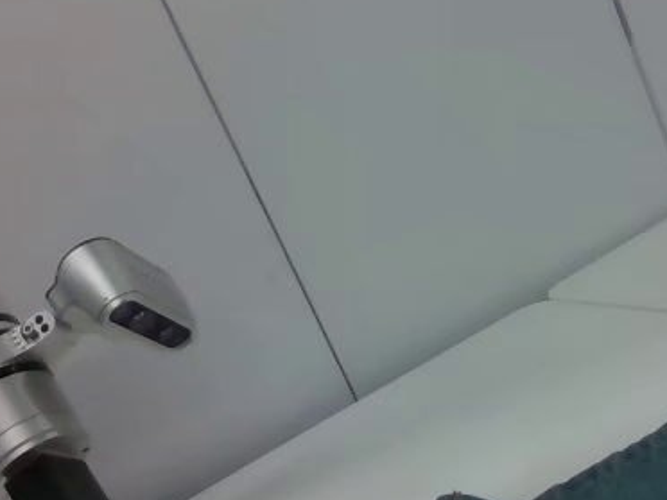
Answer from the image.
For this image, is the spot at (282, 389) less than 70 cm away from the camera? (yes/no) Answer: no
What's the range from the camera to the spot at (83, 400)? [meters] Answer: About 0.897 m from the camera.
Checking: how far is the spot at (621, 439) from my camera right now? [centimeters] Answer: That's 65.0 cm.
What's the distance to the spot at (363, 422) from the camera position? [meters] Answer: Approximately 0.899 m.
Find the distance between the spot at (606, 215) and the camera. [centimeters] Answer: Its depth is about 103.3 cm.
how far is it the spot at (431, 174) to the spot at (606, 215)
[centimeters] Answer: My estimate is 19.0 cm.
